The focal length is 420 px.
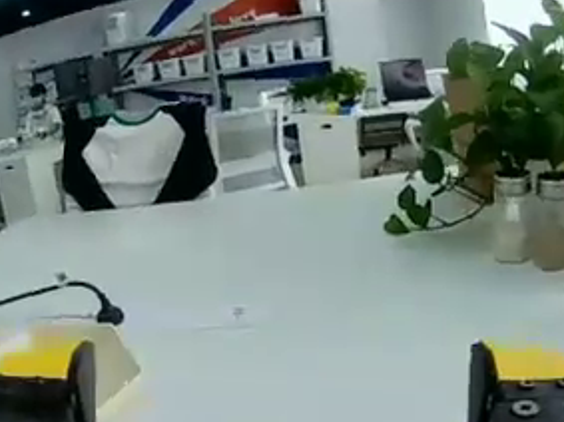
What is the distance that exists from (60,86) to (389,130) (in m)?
3.071

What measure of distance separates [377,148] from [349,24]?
1.724 meters

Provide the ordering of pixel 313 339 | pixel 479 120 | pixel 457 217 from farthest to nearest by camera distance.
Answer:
pixel 457 217
pixel 479 120
pixel 313 339

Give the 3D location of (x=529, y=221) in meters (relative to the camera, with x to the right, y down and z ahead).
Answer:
(0.325, 0.023, 0.487)

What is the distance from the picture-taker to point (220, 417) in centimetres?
33.6

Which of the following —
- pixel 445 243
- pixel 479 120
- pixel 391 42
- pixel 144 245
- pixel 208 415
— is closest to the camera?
pixel 208 415

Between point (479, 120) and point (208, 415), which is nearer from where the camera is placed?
point (208, 415)

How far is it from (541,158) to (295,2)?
15.843ft

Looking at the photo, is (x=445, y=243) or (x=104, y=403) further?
(x=445, y=243)

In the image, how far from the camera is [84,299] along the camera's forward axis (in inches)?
22.55

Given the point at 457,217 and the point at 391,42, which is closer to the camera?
the point at 457,217

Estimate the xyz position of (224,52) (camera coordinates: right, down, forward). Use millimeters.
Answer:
(-685, -1851, 4654)

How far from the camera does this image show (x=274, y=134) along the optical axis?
7.966ft

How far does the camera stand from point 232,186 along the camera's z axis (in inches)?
93.90

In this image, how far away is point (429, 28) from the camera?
177.97 inches

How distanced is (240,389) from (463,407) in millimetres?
201

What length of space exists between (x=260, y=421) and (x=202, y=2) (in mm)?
5298

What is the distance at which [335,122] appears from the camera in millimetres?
2702

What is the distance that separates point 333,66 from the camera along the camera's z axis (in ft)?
15.064

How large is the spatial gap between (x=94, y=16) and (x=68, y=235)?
5.020m

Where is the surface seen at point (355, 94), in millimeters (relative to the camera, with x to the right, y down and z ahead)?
(538, -839, 2931)

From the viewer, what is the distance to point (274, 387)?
14.60 inches

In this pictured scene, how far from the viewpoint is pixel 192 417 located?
339 millimetres
